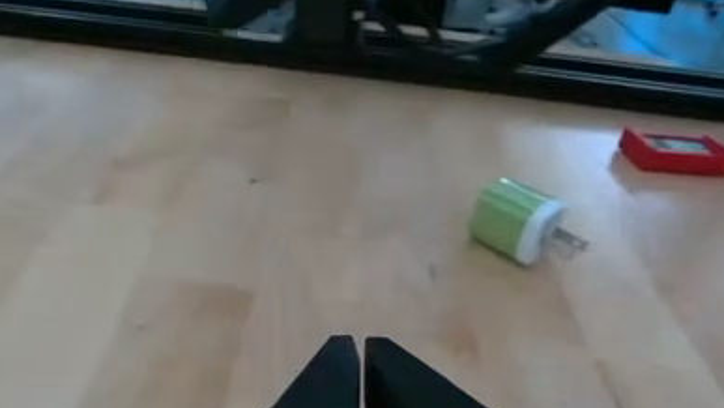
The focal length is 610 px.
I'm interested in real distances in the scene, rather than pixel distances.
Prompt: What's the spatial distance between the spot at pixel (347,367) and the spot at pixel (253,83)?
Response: 0.384 m

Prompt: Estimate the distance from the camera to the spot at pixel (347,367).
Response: 0.090 m

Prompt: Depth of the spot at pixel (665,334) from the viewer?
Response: 0.266 m

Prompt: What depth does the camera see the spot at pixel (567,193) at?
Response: 0.367 m

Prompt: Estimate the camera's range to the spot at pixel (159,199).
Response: 0.297 m

